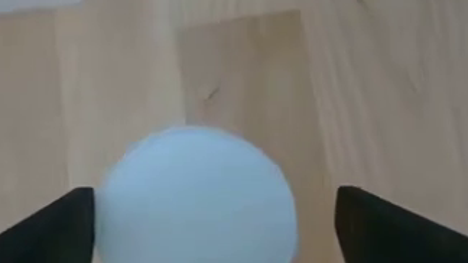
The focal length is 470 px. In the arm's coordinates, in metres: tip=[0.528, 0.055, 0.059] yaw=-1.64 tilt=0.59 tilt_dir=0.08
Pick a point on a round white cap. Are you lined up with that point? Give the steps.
Round white cap: pixel (195, 217)
Spot straight below the gripper: (219, 210)
Offset right in the picture: about -0.005 m
Offset up in the picture: about -0.002 m
Picture right, in the arm's axes = (cos(yaw), sin(yaw)) = (cos(-1.64), sin(-1.64)) = (-0.069, -0.998)
Picture up, in the arm's axes = (-sin(yaw), cos(yaw)) = (0.998, -0.069)
Move = offset right * picture right + offset up * picture up = -0.005 * (-0.069, -0.998) + (-0.002) * (0.998, -0.069) = (-0.002, 0.005) m
Target = tip + move = (0.528, 0.055) + (-0.002, 0.005) = (0.526, 0.060) m
Distance to move = sqrt((-0.002)^2 + 0.005^2) = 0.005 m
Lined up (within 0.02 m)? 0.005 < 0.02, so yes
